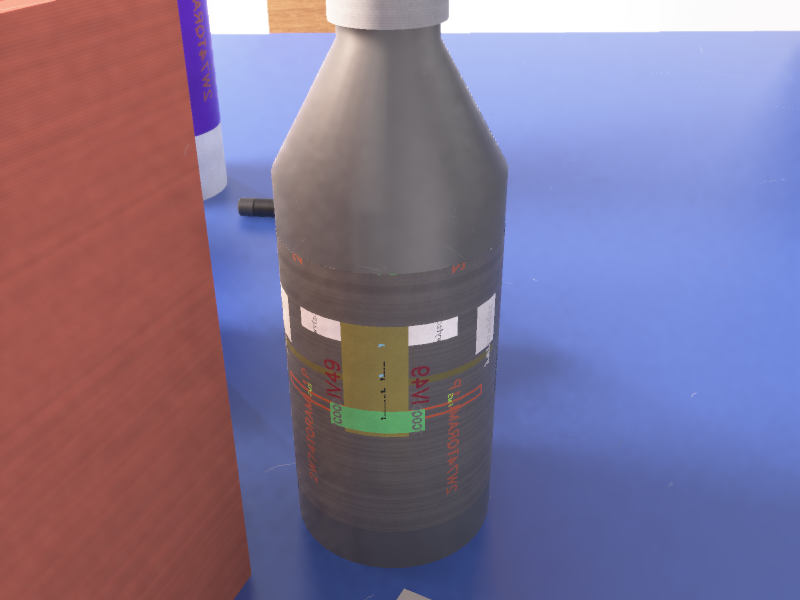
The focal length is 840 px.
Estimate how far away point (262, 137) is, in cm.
61.4
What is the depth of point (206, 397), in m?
0.21
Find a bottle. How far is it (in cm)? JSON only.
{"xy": [391, 289], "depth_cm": 20.7}
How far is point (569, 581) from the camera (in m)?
0.25
